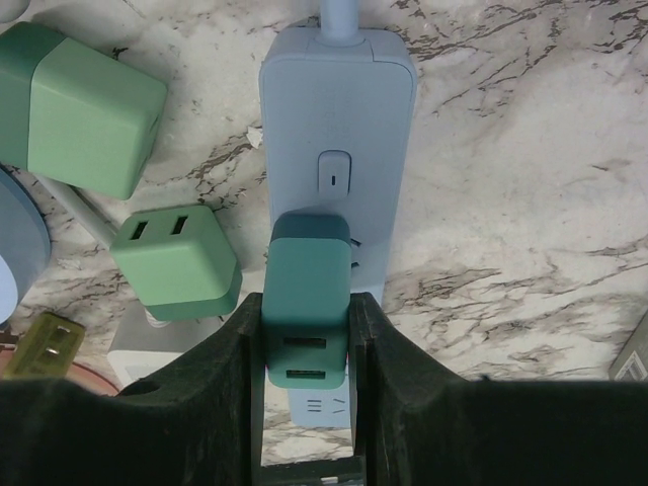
Is the spot at pixel [270, 249] farther from the camera than the spot at pixel [8, 274]?
no

distance from camera to the spot at pixel [18, 269]? Give it in mm.
Roughly 181 mm.

Order the spot at pixel [312, 154] and the spot at pixel [265, 198] by distance to the camera: which is closest?
The spot at pixel [312, 154], by the look of it.

please estimate depth for the spot at pixel [26, 118]
Give it in mm.
Looks like 131 mm.

Not the pixel distance, the real one: how far is the spot at pixel [265, 198] from the spot at pixel [8, 274]? Give it in mm.
Roughly 108 mm.

is the spot at pixel [123, 371] closer than 100 mm to the camera
no

How far would I have to move to get from the spot at pixel [123, 371] to the spot at pixel [312, 154] in a straight line? Give it in mm.
Somewhere around 163 mm.

